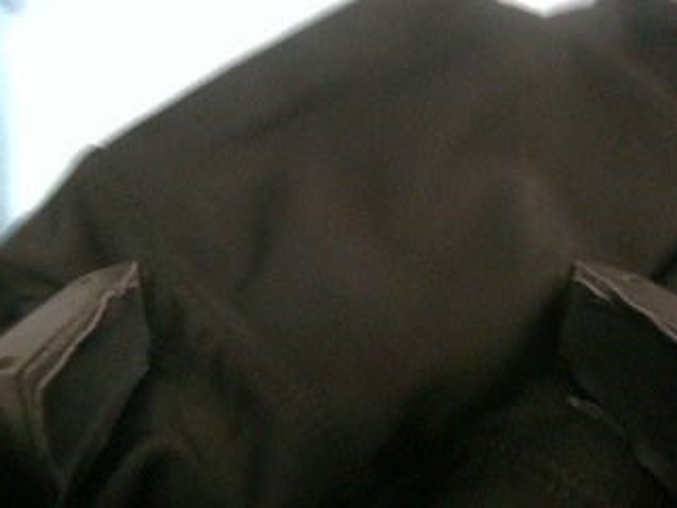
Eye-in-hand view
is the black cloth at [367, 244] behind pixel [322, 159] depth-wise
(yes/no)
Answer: No.
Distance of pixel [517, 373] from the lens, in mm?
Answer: Approximately 115 millimeters.
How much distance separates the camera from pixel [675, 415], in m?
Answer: Approximately 0.07 meters.
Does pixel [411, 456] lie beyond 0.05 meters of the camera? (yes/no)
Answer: Yes.
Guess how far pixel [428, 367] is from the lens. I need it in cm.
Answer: Approximately 12 centimeters.
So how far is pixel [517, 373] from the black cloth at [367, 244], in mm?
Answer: Approximately 53 millimeters.
